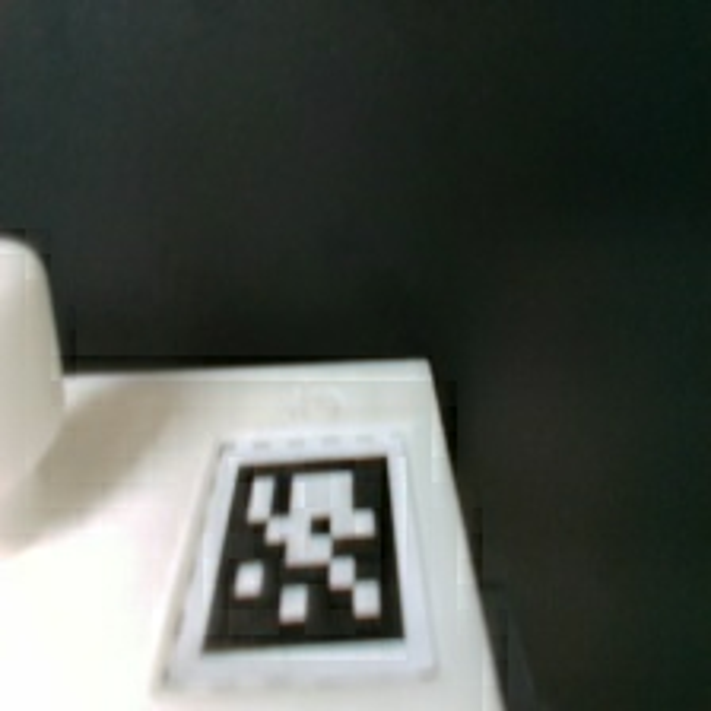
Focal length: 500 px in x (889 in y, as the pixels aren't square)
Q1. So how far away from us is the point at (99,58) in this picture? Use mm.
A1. Around 80 mm.

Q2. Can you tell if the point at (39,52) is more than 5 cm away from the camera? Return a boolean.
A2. True

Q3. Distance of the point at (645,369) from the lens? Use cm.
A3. Its depth is about 9.3 cm.

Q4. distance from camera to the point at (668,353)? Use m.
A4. It's about 0.092 m away.

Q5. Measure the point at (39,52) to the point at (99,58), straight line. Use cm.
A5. 1.0 cm or so.

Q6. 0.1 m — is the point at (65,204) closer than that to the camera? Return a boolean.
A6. True

